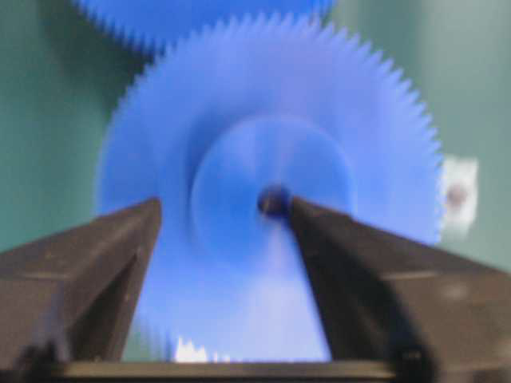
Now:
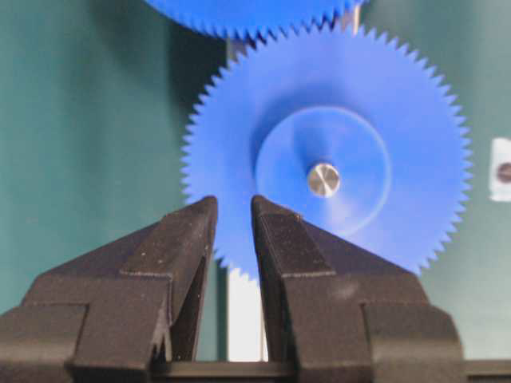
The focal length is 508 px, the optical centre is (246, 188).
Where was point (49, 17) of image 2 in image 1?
out of view
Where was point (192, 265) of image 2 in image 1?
[113, 267]
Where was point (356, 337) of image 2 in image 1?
on the gripper
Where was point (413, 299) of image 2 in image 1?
on the gripper
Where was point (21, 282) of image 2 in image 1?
out of view
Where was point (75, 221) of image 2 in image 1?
[20, 211]
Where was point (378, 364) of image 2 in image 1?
on the gripper
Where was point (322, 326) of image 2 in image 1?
on the gripper
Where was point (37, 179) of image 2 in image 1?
out of view
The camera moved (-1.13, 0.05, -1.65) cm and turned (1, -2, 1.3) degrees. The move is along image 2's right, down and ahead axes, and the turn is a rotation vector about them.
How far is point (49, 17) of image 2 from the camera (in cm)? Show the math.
Match in image 1: out of view, so can't triangulate
Depth ≈ 26.4 cm
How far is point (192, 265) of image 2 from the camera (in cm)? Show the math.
Match in image 1: (113, 267)
Lens distortion: small
Without the rotation = (113, 267) rotated by (-1, 2, -1.3) degrees = (133, 278)
Shift in x = 133 - 192 = -59 px
Pixels from centre = 133 - 246 = -113 px
Depth = (focal length * move right - pixels from centre * move ahead) / shift = (508 * (-1.13) - (-113) * (-1.65)) / (-59) = (-574.04 - 186.45) / (-59) = -760.49 / (-59) = 12.9 cm
